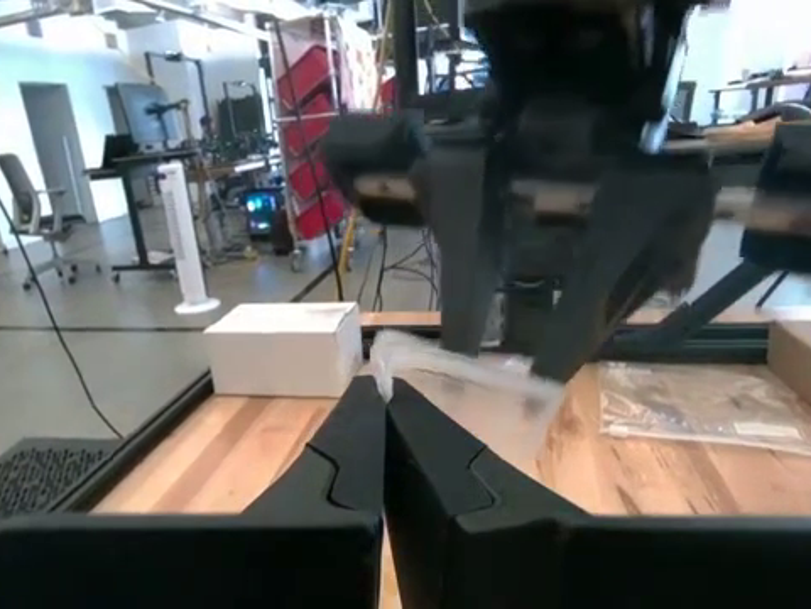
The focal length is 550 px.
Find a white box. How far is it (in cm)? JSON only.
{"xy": [286, 347], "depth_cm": 60.1}
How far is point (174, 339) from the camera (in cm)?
297.6
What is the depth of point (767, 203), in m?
0.162
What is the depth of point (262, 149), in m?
4.396
